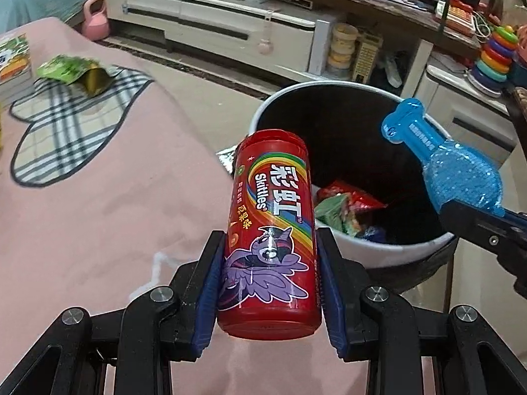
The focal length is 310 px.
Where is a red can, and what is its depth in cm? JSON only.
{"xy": [270, 298], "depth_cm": 8.5}
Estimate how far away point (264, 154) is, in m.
0.13
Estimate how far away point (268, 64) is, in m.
1.15
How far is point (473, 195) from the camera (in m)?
0.14
